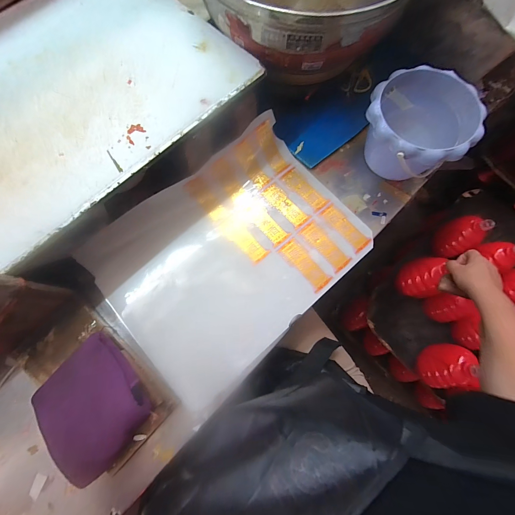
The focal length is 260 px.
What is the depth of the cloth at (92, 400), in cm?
33.1
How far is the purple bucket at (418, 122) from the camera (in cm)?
42.8
